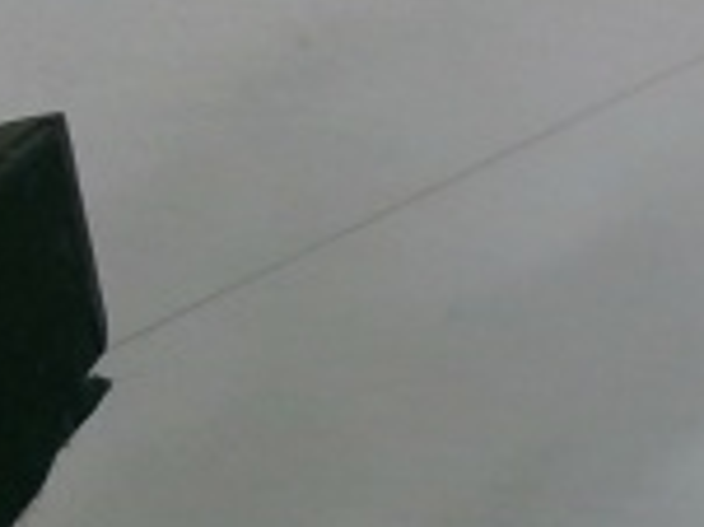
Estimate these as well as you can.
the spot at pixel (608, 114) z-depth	0.194 m
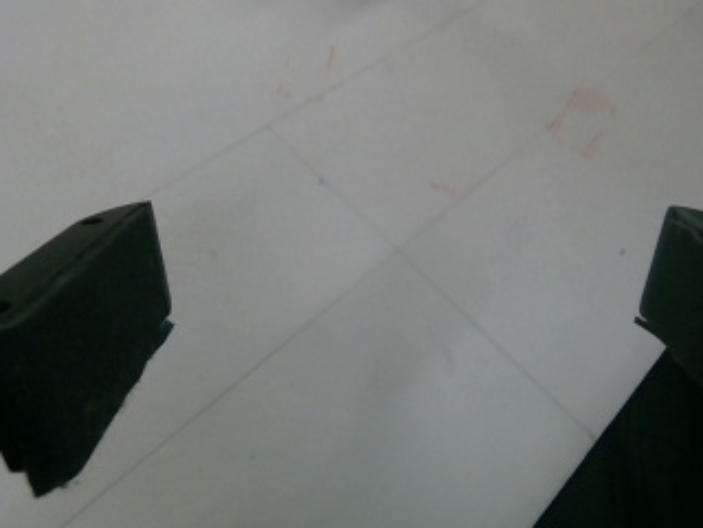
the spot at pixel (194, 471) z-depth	0.158 m
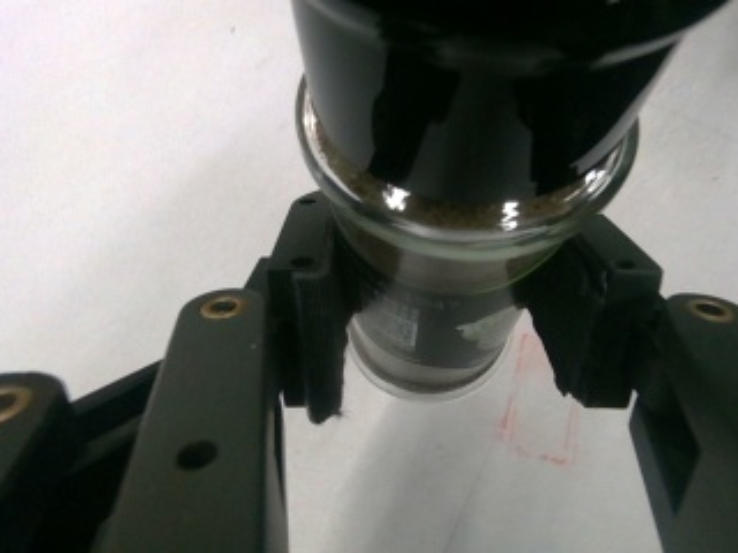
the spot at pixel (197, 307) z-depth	0.080 m
